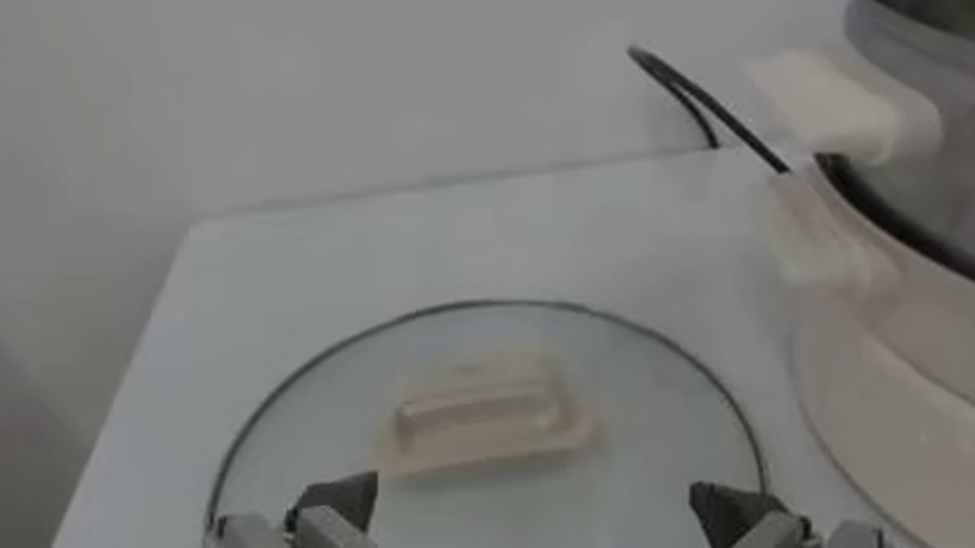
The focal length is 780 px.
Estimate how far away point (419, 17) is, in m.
0.562
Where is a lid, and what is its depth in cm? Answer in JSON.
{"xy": [541, 423], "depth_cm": 36.7}
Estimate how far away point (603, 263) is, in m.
0.528
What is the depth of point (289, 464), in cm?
40.9
